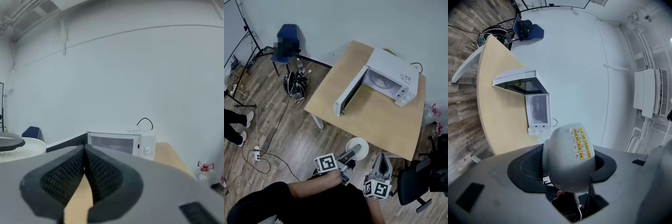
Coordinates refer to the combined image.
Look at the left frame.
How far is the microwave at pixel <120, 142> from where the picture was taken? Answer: 0.611 m.
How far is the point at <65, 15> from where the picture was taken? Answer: 1.158 m.
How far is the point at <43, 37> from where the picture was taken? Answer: 1.269 m.
